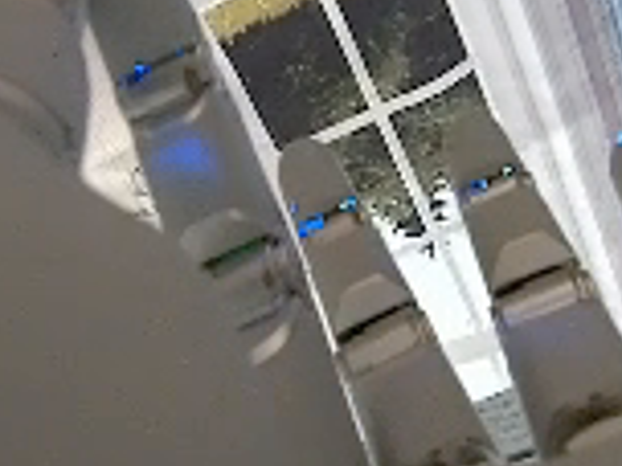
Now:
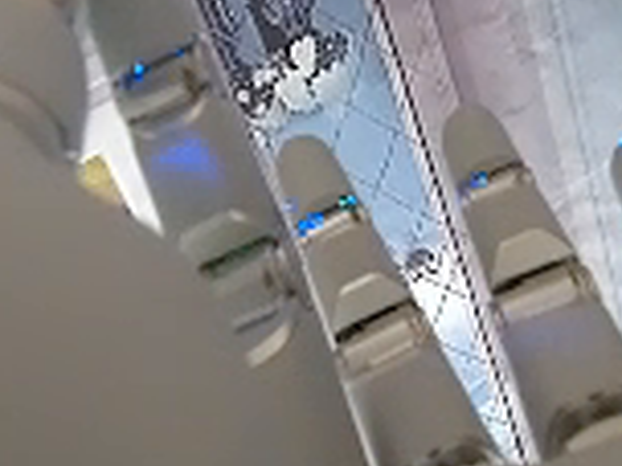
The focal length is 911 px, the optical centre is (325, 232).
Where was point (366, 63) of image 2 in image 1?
out of view
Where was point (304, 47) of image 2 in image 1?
out of view
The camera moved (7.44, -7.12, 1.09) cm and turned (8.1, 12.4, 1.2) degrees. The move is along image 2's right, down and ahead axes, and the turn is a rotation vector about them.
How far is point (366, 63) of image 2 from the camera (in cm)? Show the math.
Same point in image 1: out of view, so can't triangulate
Depth ≈ 70.2 cm
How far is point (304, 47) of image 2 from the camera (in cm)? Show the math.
Same point in image 1: out of view, so can't triangulate
Depth ≈ 68.0 cm
